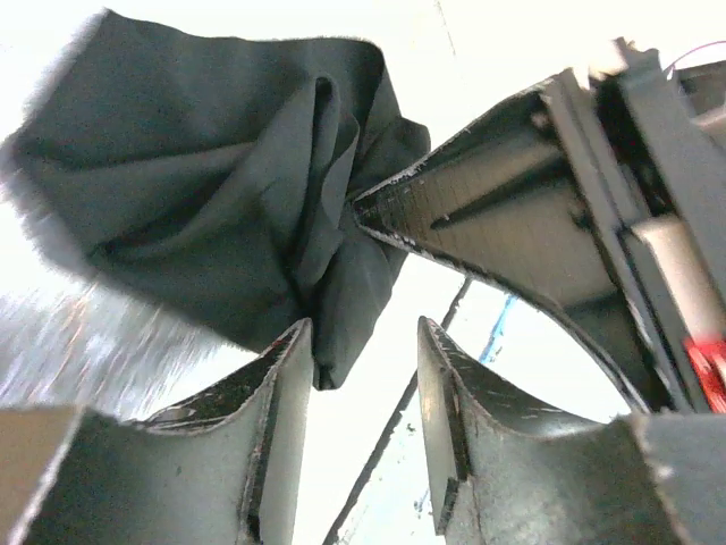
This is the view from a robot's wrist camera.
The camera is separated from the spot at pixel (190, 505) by 0.056 m.
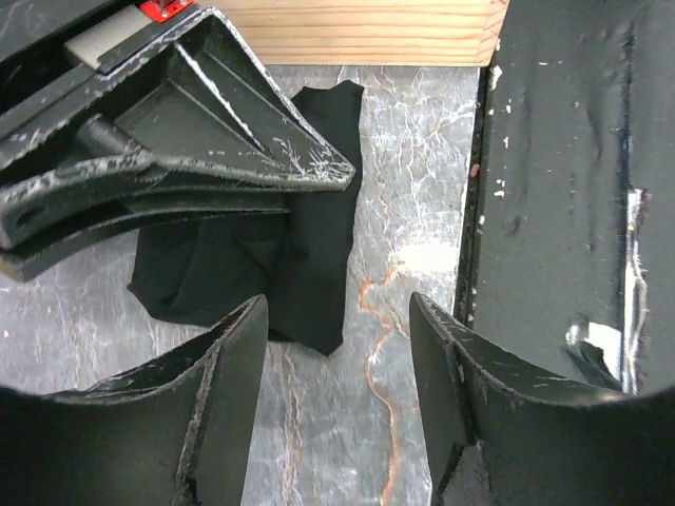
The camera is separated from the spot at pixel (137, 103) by 0.130 m.
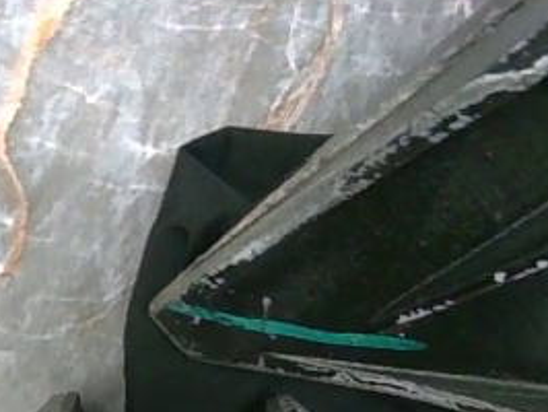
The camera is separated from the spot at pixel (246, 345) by 0.131 m.
